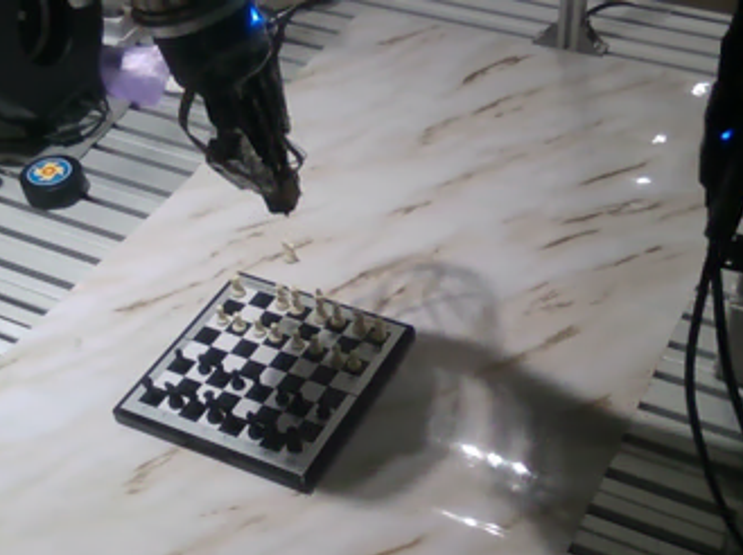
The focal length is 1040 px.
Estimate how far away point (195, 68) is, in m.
0.71
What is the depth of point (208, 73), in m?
0.71
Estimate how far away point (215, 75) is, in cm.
71.7
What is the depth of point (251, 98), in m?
0.75
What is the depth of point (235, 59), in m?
0.71
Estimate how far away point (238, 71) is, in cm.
71.9
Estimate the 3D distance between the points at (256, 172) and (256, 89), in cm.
6.5
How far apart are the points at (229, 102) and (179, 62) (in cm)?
4.2
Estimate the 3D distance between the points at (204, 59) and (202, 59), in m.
0.002
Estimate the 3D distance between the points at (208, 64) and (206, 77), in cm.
1.1
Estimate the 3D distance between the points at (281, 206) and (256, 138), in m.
0.06
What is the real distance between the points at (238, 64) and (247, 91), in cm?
4.2
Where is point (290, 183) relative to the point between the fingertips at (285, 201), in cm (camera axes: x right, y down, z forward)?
0.4, -1.4, -0.4
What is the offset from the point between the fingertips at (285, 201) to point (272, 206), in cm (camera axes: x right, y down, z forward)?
-0.8, 0.8, -2.0
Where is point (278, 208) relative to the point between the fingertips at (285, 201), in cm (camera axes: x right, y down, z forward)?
-0.3, 1.0, -2.2
